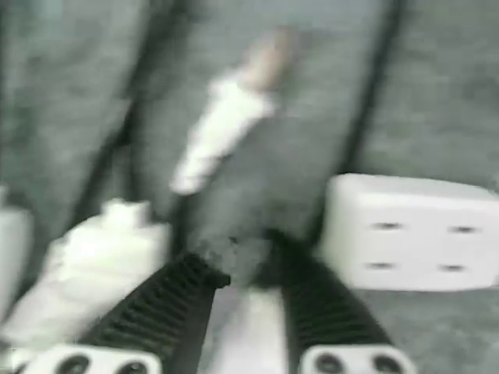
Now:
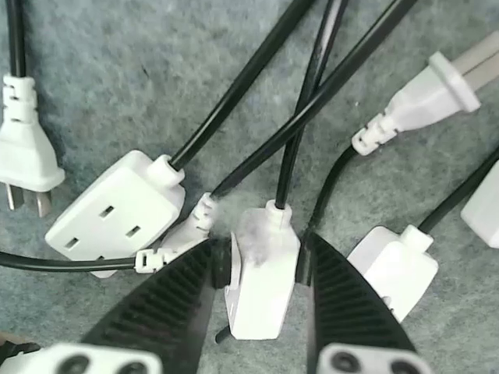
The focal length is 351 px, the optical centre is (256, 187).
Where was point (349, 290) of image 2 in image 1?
on the gripper
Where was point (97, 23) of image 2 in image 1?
out of view
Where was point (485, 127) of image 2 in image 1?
[316, 150]
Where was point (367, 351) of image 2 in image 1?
on the gripper
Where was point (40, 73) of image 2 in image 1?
out of view
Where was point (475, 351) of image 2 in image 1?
out of view
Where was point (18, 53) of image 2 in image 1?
out of view
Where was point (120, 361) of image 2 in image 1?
on the gripper
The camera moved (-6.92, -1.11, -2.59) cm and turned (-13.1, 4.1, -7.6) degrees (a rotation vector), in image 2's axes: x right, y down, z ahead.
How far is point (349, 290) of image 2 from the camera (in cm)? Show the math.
Match in image 1: it moves with the camera, so can't triangulate
Depth ≈ 10.0 cm
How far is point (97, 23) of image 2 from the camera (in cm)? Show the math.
Match in image 1: out of view, so can't triangulate
Depth ≈ 11.0 cm
